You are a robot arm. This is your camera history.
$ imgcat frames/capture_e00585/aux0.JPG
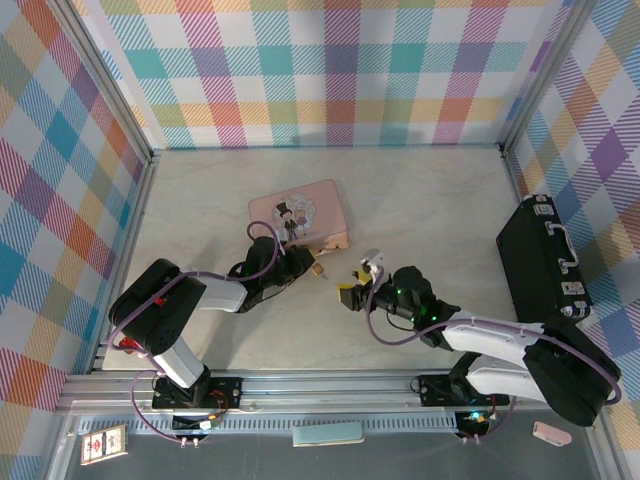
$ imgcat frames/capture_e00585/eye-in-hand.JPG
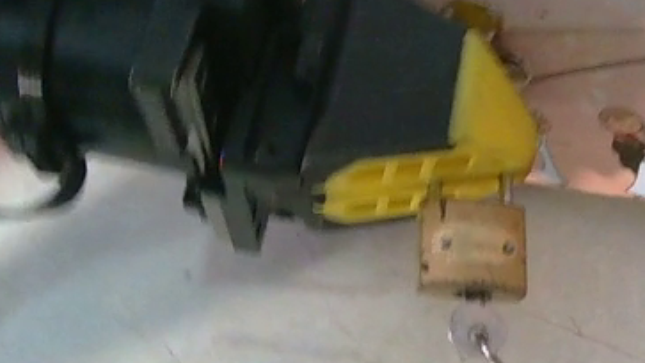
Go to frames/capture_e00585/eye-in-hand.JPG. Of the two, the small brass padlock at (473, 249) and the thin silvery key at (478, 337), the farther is the thin silvery key.
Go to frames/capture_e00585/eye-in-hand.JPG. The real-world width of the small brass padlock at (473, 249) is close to three centimetres.
